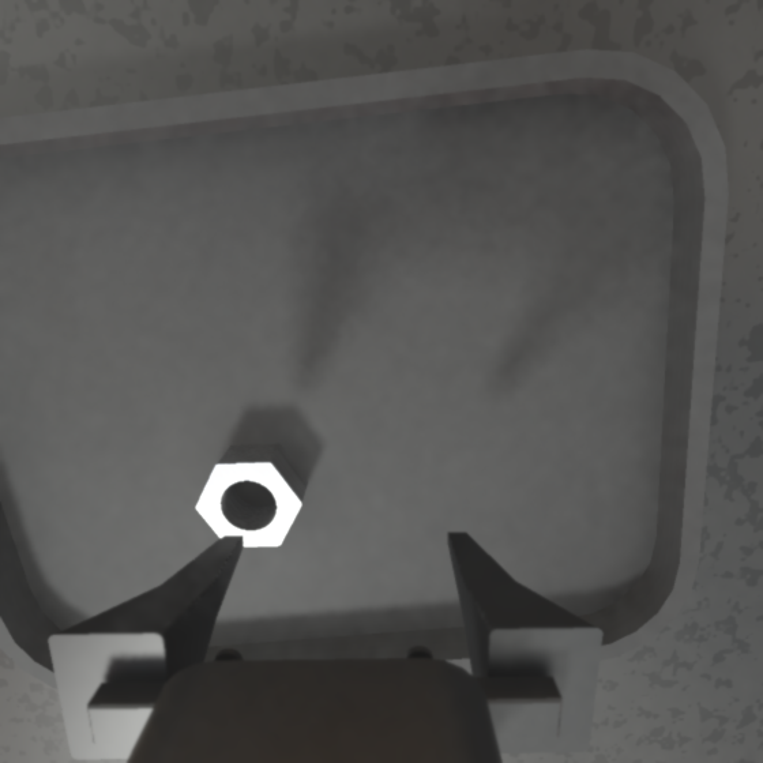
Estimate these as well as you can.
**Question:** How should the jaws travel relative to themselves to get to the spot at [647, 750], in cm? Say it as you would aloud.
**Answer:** Right thirteen centimetres, down fourteen centimetres, forward five centimetres

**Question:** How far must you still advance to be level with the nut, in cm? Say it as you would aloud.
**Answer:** Three centimetres

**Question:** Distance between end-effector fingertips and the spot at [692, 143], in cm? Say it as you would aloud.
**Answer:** Fifteen centimetres

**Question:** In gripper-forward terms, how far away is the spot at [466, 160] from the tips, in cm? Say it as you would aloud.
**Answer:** Four centimetres

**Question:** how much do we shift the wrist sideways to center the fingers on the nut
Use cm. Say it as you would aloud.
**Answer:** Left four centimetres

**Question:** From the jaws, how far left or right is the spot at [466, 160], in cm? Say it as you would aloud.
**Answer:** Right four centimetres

